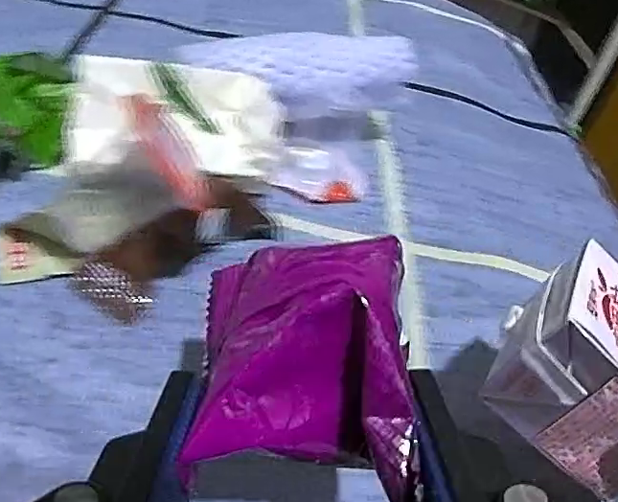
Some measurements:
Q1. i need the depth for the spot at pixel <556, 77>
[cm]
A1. Approximately 122.5 cm.

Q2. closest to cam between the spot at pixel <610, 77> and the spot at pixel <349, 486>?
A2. The spot at pixel <349, 486>.

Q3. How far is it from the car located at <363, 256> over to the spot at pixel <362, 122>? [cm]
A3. This photo doesn't show any car.

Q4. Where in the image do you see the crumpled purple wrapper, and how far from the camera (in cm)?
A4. <307, 352>, 9.9 cm

